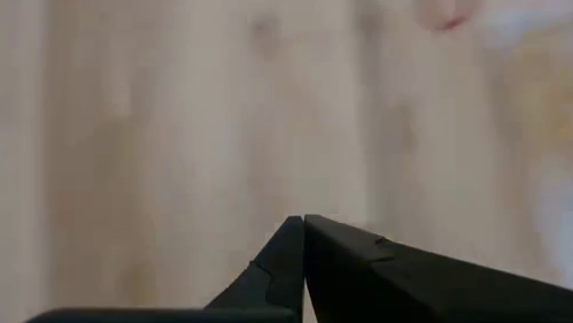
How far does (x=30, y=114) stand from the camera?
0.185 metres

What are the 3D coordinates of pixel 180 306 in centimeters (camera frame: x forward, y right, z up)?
(18.1, -5.3, -7.2)

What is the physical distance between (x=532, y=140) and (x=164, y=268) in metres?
0.210

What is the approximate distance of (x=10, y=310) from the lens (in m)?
0.172

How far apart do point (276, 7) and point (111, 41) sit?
91 millimetres

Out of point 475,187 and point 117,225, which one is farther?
point 475,187

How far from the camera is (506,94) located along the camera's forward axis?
21.4 centimetres

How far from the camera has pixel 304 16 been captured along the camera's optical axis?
20.7cm

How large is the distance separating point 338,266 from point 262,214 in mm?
113

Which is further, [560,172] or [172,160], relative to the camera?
[560,172]

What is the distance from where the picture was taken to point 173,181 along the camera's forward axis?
0.618ft

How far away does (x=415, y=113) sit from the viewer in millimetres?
207

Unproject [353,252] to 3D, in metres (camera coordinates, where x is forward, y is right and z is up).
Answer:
(0.075, 0.013, -0.018)

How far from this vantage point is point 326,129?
0.201 m

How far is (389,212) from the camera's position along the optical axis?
19.9 cm

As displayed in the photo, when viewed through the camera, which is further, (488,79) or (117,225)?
(488,79)

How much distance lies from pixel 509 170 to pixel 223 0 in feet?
0.598

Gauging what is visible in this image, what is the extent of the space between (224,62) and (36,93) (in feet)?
0.326

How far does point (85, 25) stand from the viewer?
0.635ft

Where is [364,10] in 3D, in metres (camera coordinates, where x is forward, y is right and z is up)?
(0.212, 0.043, 0.084)
